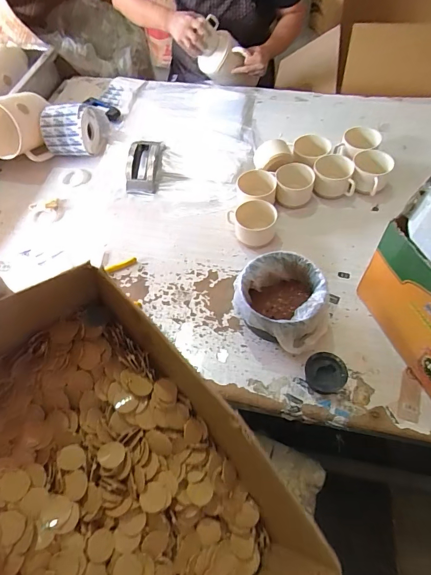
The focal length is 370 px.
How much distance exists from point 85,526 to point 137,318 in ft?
0.790

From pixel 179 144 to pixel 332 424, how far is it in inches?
31.67

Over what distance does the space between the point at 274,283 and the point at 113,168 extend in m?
0.579

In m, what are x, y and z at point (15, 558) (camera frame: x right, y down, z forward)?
(-0.210, 0.285, 0.390)

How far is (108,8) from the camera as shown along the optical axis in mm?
1500

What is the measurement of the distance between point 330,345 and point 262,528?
0.329 metres

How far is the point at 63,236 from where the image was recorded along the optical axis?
88.4 cm

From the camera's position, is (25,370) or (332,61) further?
(332,61)

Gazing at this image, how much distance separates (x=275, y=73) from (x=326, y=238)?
3.477 feet

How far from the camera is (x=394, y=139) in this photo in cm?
100.3

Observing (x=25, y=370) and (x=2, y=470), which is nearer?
(x=2, y=470)

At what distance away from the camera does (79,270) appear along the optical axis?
40.9 cm

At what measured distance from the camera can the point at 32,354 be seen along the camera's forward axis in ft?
1.533

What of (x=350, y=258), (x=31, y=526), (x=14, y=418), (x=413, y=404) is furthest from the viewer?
(x=350, y=258)

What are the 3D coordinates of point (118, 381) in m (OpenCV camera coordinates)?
(-0.124, 0.120, 0.475)

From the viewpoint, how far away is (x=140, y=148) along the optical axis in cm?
98.1

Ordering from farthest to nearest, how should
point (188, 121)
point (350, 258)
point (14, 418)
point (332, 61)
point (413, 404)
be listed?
point (332, 61) → point (188, 121) → point (350, 258) → point (413, 404) → point (14, 418)

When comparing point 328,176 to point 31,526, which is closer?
point 31,526

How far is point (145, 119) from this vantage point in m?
1.110

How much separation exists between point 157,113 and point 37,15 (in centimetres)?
104.9

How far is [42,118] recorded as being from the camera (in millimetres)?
975

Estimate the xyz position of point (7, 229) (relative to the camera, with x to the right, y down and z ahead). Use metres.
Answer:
(-0.515, -0.143, 0.919)

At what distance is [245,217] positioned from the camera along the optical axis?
0.844m
